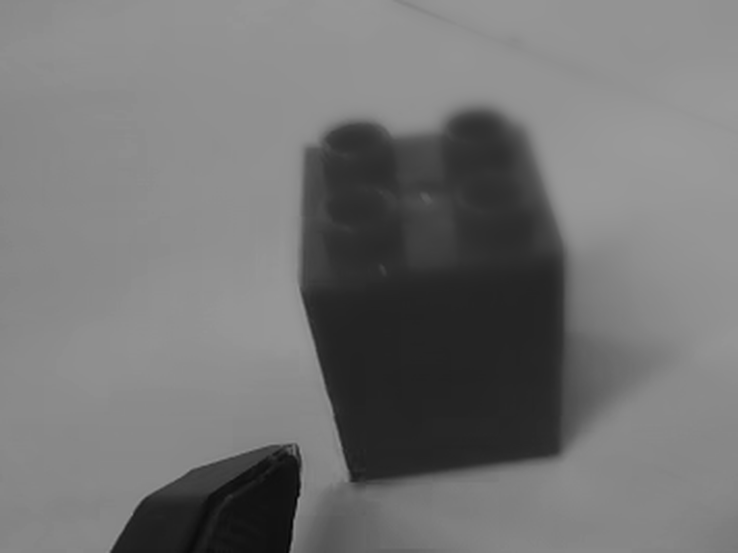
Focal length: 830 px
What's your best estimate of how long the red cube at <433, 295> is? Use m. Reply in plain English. I make the red cube at <433, 295> about 0.045 metres.
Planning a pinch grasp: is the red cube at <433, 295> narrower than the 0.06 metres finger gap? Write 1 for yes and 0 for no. 1
